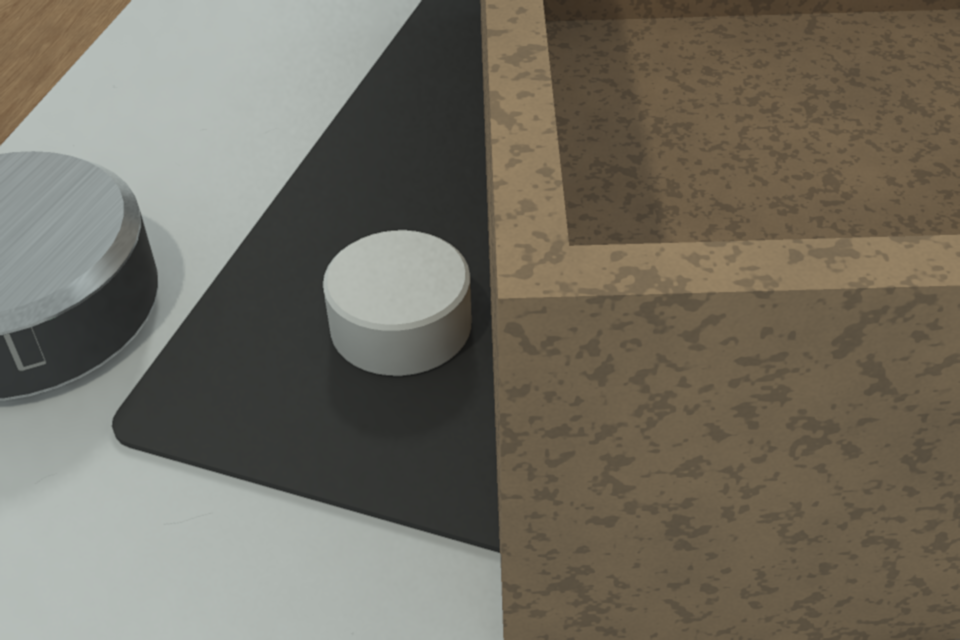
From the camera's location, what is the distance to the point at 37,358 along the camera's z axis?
34.6cm

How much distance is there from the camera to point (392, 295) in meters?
0.352

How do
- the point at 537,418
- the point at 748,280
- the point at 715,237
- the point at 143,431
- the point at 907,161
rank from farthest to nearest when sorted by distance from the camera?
the point at 907,161 → the point at 715,237 → the point at 143,431 → the point at 537,418 → the point at 748,280

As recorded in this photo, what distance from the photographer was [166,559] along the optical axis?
31.7 cm

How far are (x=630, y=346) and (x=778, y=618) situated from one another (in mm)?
104

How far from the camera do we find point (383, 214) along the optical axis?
0.412 m

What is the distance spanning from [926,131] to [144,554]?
0.307m

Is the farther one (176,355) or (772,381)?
(176,355)

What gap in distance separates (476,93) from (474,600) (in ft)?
0.736

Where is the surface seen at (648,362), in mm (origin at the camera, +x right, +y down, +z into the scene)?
(31, 8, 220)

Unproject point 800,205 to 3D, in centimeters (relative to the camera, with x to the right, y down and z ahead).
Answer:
(10.9, -3.9, 40.6)

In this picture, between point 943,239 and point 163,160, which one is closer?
point 943,239

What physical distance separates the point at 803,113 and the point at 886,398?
23.8 cm

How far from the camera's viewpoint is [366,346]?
13.80 inches

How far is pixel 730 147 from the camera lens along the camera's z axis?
0.430m

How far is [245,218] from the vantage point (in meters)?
0.416

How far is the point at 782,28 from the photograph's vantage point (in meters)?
0.486
